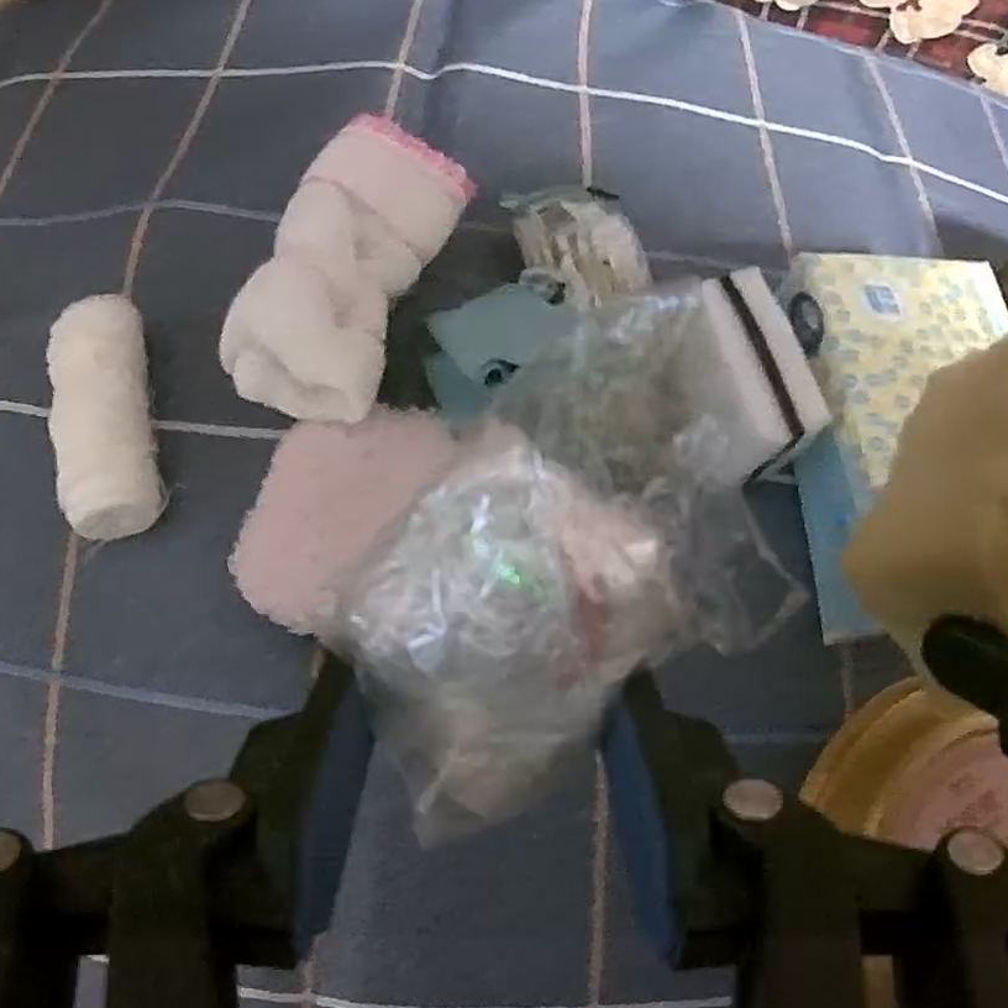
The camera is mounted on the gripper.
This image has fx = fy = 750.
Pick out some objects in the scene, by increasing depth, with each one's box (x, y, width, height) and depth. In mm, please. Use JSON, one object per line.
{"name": "white rolled towel", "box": [220, 115, 253, 309], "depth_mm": 211}
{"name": "pink fluffy cloth", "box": [230, 406, 226, 229], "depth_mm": 215}
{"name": "white sponge", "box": [688, 268, 142, 213], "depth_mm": 215}
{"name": "white rolled towel", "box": [47, 295, 120, 246], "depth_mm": 220}

